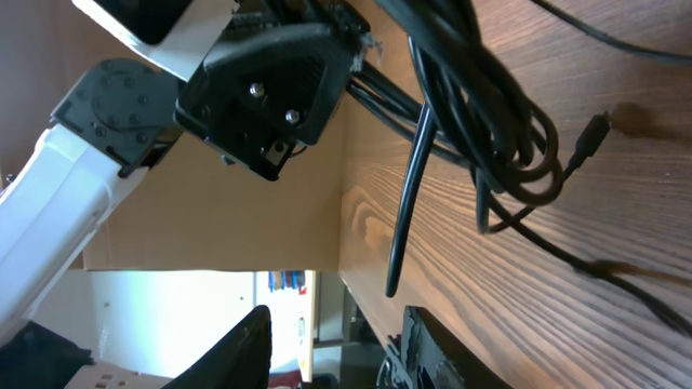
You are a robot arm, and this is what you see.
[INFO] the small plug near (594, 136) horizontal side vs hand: Right
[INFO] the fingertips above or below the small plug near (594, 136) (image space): Below
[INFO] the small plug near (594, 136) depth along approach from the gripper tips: 13 cm
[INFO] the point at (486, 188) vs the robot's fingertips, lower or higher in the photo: Higher
